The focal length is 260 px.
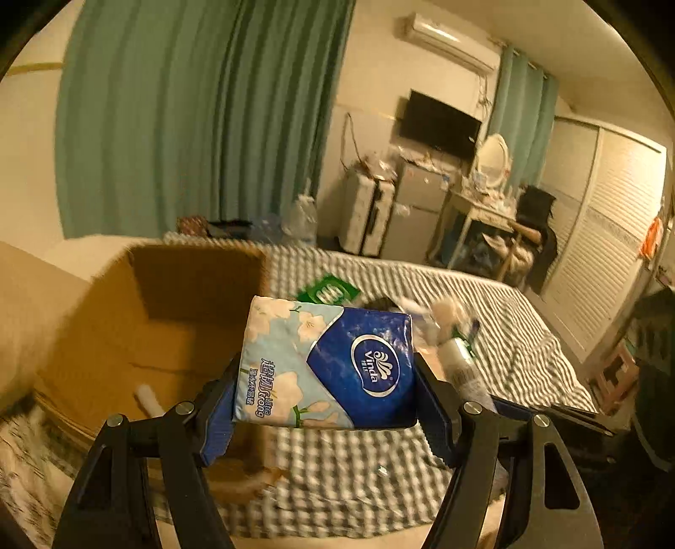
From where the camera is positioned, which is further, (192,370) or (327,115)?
(327,115)

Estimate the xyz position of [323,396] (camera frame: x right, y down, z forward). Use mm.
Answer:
(-1, 39, 89)

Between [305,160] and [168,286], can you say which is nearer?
[168,286]

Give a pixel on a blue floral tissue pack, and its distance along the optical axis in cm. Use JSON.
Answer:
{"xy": [324, 363], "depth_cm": 9.5}

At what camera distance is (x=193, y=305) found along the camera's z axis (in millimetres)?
357

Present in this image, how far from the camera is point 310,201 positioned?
1.63 metres

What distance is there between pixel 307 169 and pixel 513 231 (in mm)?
1697

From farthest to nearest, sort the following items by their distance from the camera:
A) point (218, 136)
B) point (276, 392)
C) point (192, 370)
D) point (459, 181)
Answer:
point (459, 181), point (218, 136), point (192, 370), point (276, 392)

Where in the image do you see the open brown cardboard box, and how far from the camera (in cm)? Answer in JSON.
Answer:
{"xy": [168, 320], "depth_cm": 36.8}

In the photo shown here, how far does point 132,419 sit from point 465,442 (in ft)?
1.17

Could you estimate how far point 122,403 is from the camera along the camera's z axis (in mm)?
241

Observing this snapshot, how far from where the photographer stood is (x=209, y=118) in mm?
1521

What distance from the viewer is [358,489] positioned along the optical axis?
0.771ft

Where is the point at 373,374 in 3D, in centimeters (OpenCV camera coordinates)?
(1.8, 3.3, 9.5)

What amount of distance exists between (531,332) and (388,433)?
528mm

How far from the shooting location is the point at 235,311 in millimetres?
373

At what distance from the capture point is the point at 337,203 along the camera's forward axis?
209.4cm

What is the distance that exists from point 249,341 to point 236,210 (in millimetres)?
2269

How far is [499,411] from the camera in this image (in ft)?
0.42
